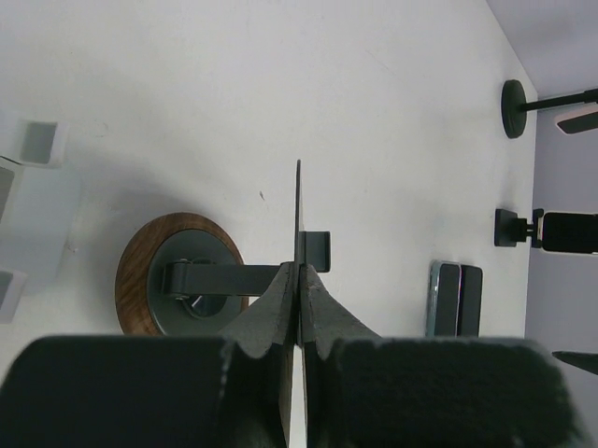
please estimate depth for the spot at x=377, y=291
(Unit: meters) 0.389 meters.
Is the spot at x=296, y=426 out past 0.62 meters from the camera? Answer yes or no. No.
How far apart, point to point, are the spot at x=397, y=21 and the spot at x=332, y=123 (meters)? 0.180 meters.
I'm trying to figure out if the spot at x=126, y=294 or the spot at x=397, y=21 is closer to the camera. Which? The spot at x=126, y=294.
